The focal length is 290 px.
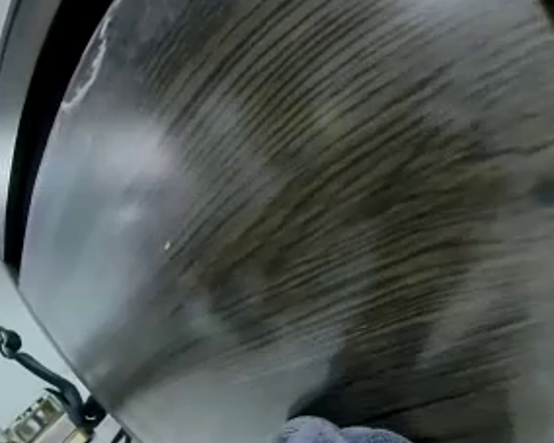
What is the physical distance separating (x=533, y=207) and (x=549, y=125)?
2.0cm

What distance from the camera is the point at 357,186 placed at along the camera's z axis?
8.0 cm

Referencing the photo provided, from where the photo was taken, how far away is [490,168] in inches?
2.44

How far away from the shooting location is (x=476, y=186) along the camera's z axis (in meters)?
0.065

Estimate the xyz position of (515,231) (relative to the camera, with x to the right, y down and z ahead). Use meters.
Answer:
(0.059, -0.001, 0.061)

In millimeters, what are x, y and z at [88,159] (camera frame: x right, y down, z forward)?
(-85, -32, 135)

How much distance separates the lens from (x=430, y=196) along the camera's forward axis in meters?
0.071

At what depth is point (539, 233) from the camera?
5.8 cm

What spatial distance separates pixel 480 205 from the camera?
0.212ft

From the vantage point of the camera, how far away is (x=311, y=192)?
0.087 metres

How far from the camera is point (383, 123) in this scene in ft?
0.241

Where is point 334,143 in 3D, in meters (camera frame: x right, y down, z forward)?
(0.015, -0.021, 0.081)

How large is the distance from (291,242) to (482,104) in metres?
0.065

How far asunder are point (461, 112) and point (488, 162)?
0.014 m

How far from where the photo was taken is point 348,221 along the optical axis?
0.275 ft

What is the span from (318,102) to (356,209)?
3.0 cm

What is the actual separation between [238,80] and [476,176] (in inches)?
2.78
